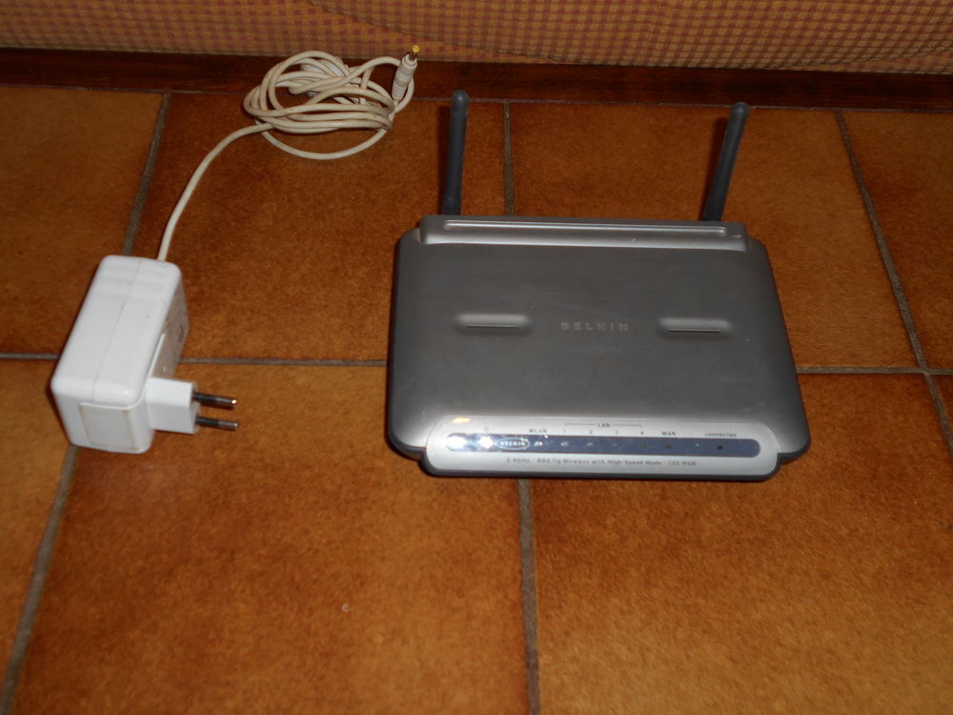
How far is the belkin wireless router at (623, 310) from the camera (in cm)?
49.5
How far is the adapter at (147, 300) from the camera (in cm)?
55.0
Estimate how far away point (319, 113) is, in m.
0.556
